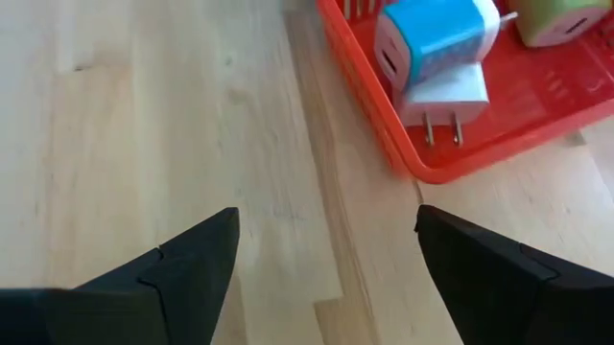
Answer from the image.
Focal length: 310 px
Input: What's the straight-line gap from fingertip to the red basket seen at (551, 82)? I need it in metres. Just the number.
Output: 0.143
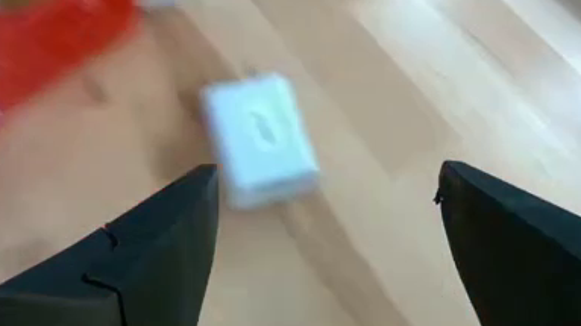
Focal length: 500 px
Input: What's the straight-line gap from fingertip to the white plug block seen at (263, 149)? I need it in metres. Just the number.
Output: 0.096
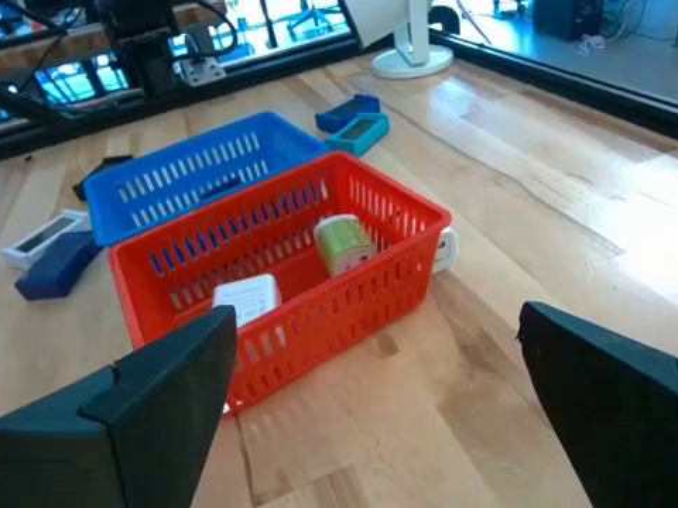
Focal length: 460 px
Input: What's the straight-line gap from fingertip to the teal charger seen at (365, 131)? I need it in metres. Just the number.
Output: 0.352
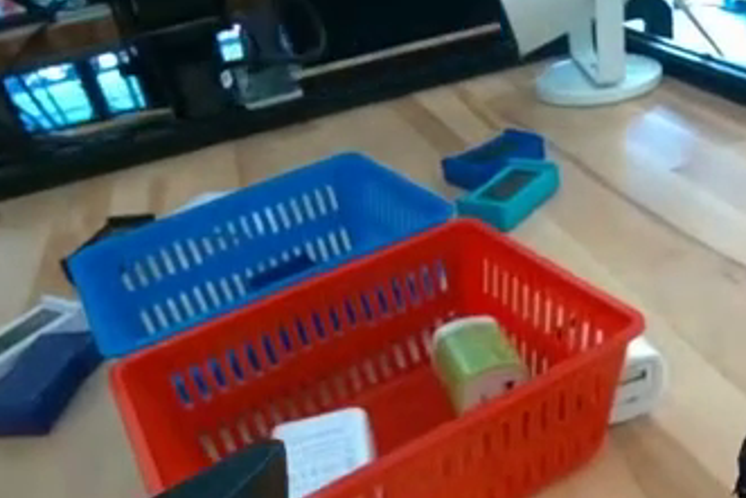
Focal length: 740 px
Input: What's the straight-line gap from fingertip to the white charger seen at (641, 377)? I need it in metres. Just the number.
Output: 0.173
